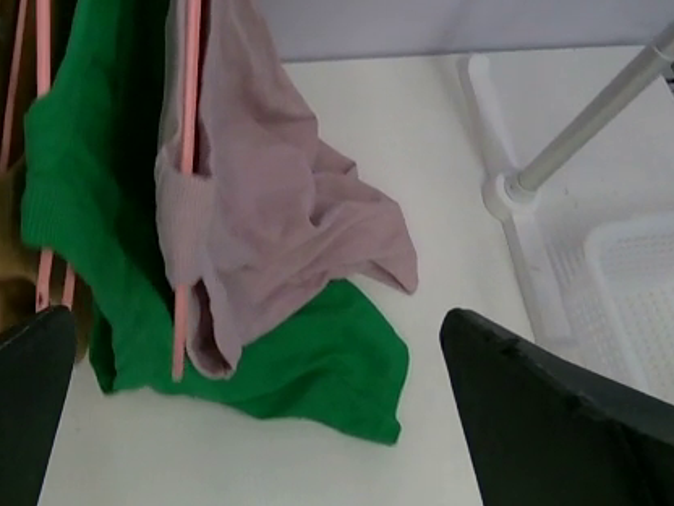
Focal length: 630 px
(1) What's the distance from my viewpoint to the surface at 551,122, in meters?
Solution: 0.791 meters.
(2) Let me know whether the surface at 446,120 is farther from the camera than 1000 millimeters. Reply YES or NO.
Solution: NO.
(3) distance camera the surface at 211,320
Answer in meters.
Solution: 0.397 meters.
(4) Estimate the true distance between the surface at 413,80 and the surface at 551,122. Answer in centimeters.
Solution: 17.9 centimeters.
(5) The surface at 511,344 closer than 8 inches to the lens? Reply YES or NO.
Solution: YES.
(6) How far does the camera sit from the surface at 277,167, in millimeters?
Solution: 584 millimeters.
